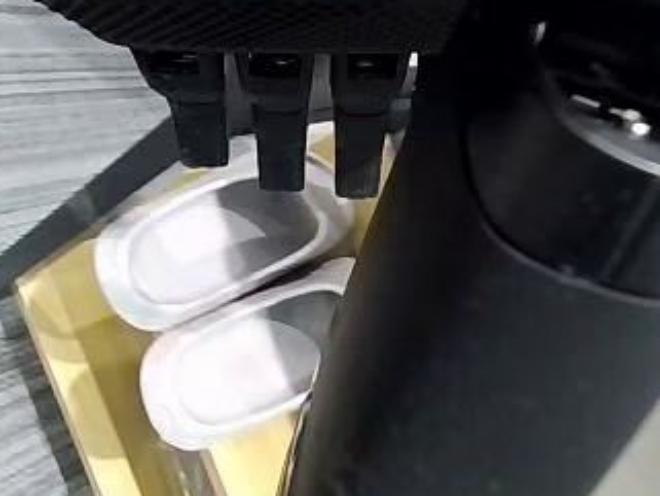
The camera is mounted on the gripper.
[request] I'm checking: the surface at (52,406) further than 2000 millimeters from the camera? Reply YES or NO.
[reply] NO
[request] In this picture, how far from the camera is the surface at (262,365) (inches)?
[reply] 16.9 inches
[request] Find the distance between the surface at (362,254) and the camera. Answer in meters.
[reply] 0.073 meters
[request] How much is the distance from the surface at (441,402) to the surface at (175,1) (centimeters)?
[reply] 5.3 centimeters
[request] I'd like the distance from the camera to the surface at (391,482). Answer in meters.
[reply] 0.076 meters
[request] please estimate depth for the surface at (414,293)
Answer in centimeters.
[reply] 6.3 centimeters
